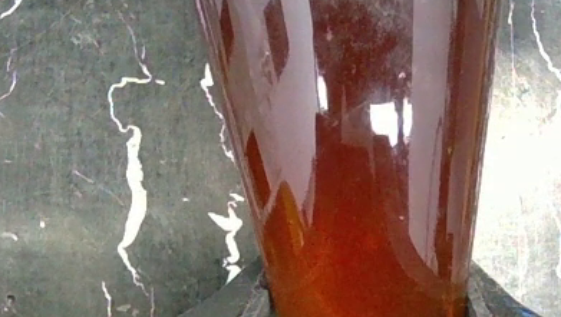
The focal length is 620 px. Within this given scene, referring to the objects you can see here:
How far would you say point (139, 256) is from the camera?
26.0cm

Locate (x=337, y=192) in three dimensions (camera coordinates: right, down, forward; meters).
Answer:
(0.009, 0.005, 0.097)

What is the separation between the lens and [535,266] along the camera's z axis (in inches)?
10.10

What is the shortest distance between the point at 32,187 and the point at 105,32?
0.225 ft

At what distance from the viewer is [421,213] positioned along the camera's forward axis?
9.8cm

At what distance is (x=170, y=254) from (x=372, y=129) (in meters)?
0.181

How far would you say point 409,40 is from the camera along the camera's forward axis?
0.304 feet

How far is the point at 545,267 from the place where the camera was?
25.6cm

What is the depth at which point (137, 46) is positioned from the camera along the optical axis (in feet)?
0.879

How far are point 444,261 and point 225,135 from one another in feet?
0.563

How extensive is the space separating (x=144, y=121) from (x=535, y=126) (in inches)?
6.58

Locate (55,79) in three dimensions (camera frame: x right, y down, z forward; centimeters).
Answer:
(-8.9, -3.1, 26.7)

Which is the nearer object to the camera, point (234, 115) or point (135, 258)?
point (234, 115)

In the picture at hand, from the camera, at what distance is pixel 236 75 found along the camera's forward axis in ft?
0.334

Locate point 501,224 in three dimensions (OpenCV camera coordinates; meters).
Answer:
(0.096, 0.029, 0.259)

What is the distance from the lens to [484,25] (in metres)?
0.099

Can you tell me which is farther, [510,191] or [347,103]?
[510,191]

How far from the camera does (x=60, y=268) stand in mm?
260

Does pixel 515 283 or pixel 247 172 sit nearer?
pixel 247 172

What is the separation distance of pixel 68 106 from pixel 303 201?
190 mm

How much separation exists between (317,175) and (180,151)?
0.567ft
